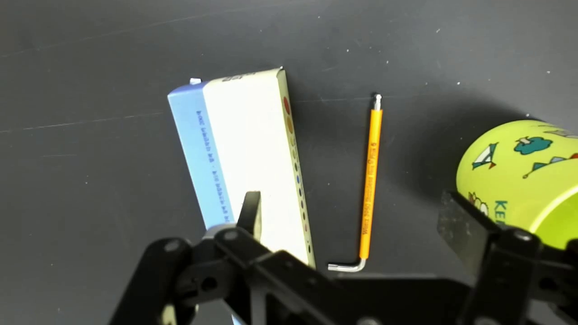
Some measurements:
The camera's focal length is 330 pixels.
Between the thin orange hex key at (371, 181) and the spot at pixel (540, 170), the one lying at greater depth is the thin orange hex key at (371, 181).
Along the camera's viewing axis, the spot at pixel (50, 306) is 35.6 centimeters out.
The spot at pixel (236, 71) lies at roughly 24.6 centimeters from the camera.
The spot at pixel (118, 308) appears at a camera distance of 8.3 centimeters.
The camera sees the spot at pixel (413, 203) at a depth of 27.4 centimeters.
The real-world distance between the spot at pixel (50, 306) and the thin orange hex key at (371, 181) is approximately 36.4 centimeters.
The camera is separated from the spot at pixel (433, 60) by 23.1 centimeters.
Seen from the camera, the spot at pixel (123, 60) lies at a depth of 25.0 centimeters.
